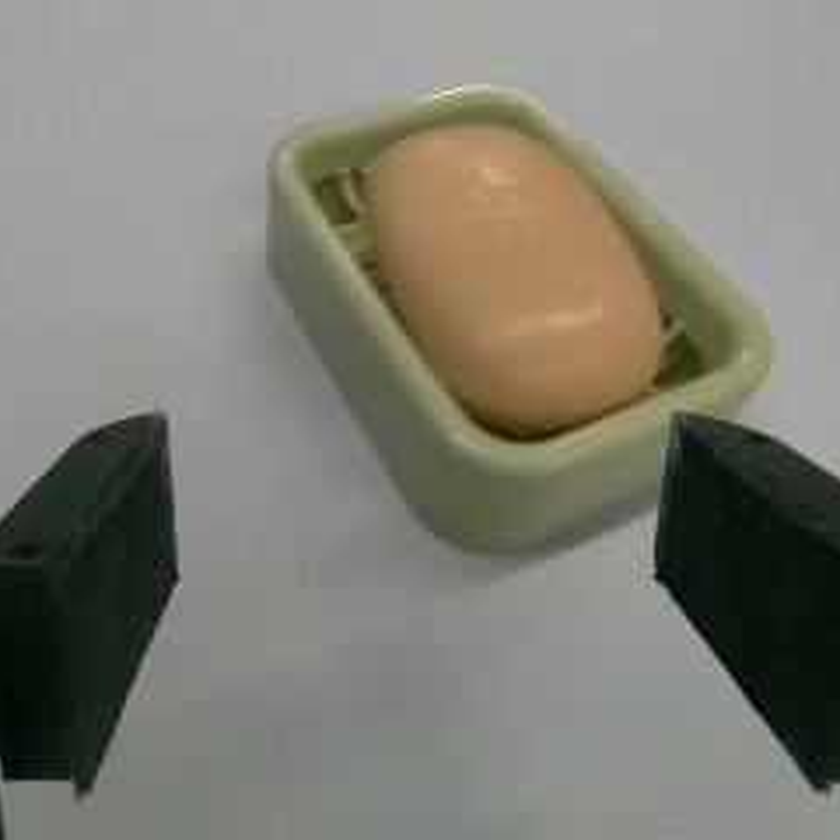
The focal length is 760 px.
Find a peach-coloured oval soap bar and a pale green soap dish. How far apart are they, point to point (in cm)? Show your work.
Peach-coloured oval soap bar: at (519, 288), depth ≈ 16.7 cm
Pale green soap dish: at (498, 491), depth ≈ 15.5 cm
Gap across the image ≈ 4.4 cm
Depth gap = 16.7 - 15.5 = 1.2 cm
Straight-line distance = sqrt(gap across the image^2 + depth gap^2) = sqrt(4.4^2 + 1.2^2) = 4.6 cm
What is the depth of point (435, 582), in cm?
16.7
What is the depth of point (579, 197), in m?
0.186
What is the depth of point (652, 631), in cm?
16.1
